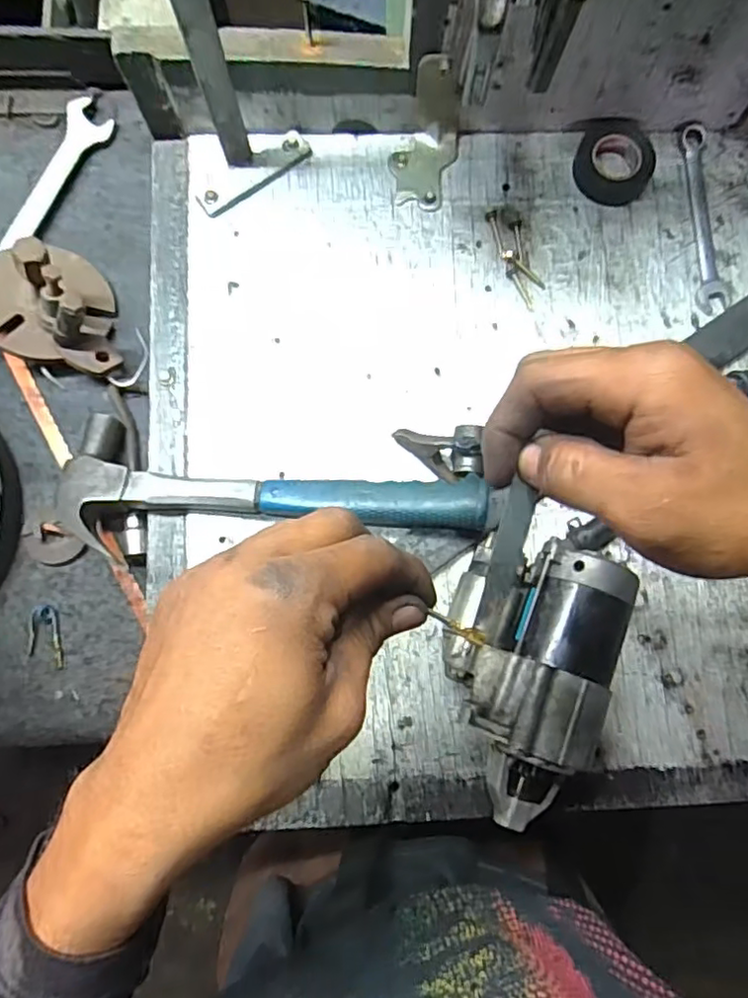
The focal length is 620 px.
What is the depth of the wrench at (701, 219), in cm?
54.5
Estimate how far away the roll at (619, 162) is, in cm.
54.4
